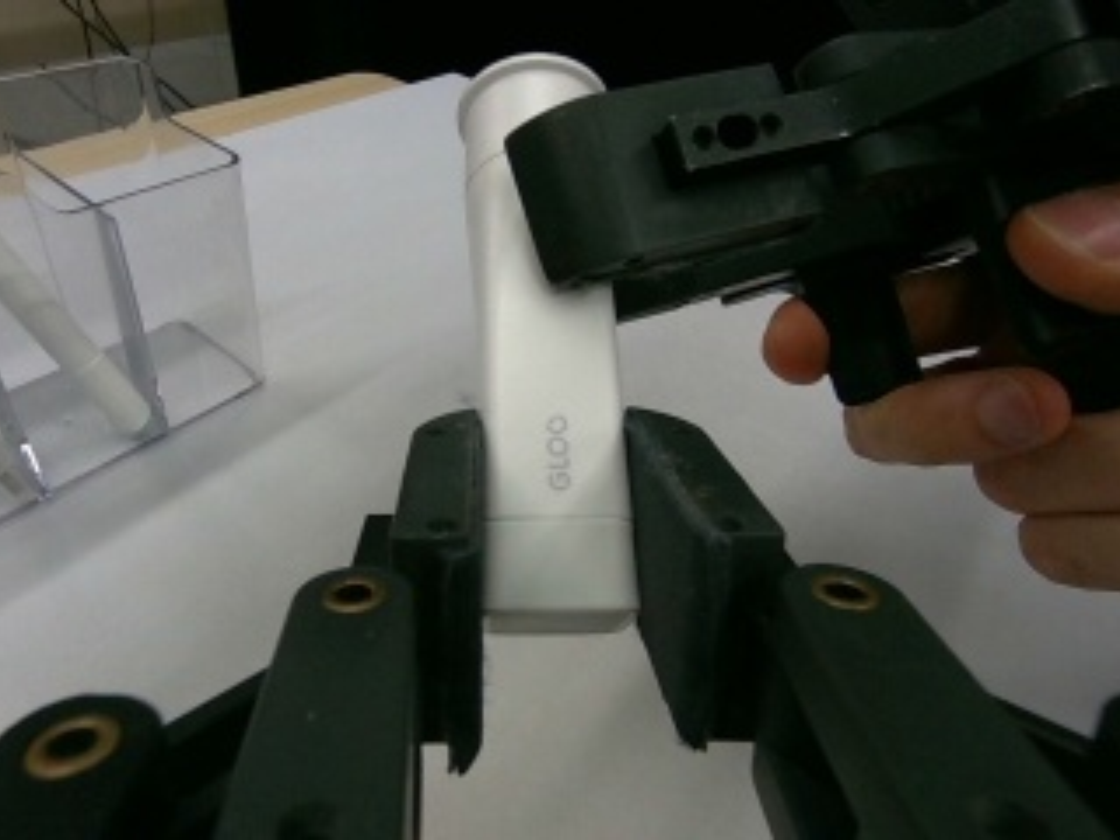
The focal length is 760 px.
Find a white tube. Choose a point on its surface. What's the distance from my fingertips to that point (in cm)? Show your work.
Where the fingertips would meet: pixel (553, 470), depth ≈ 11.4 cm
White tube: pixel (558, 540), depth ≈ 8.5 cm
Forward = object depth − fingertip depth = 8.5 − 11.4 = -2.9 cm
Right of the fingertips ≈ -0.2 cm
Down from the fingertips ≈ 0.6 cm
Distance = √(forward² + right² + down²) = √((-2.9)² + (-0.2)² + 0.6²) = 3.0 cm
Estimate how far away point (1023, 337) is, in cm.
12.6
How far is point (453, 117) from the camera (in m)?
0.508
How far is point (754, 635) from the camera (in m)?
0.072
